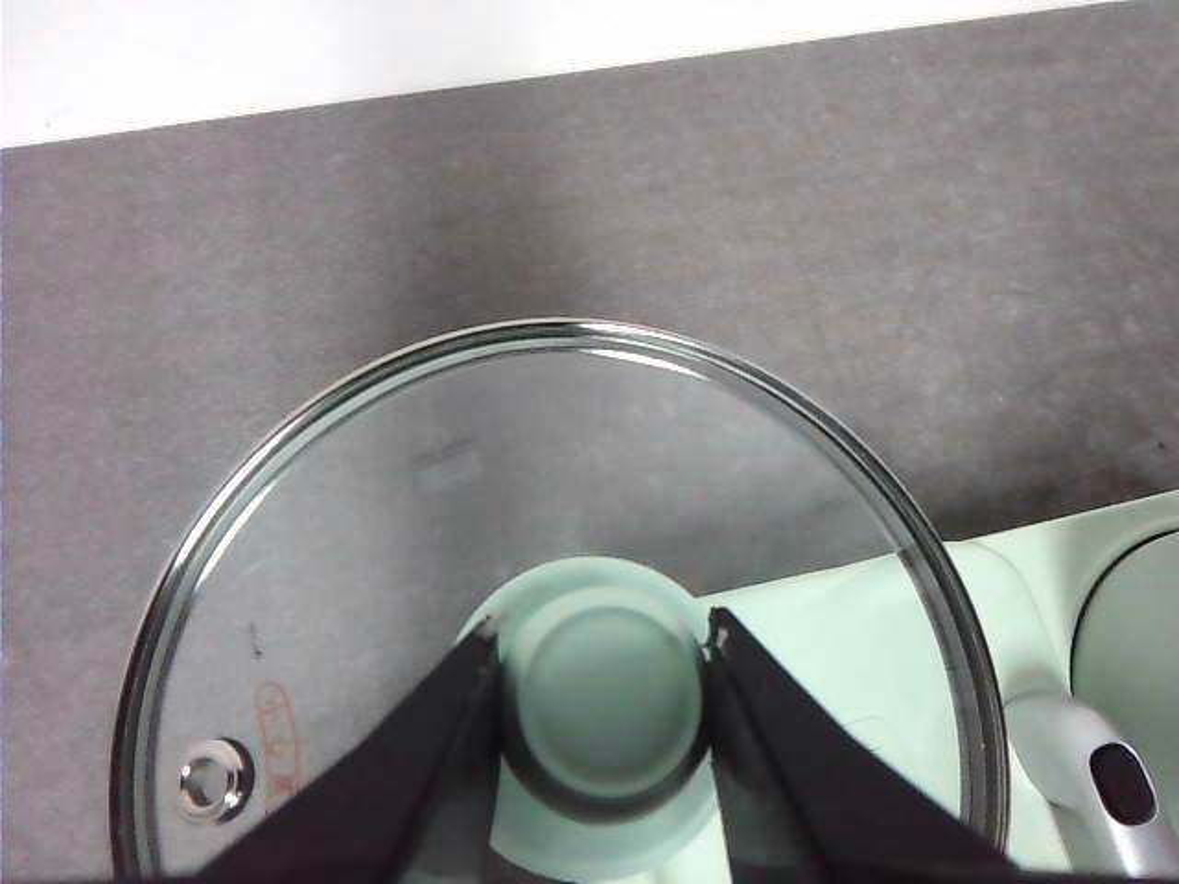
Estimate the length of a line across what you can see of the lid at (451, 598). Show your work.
True span ≈ 15.0 cm
Opposite edges: (155, 598), (964, 598)
Span in the image = 964 − 155 = 809 px
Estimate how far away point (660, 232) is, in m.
0.455
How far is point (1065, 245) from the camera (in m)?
0.475
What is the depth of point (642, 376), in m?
0.178
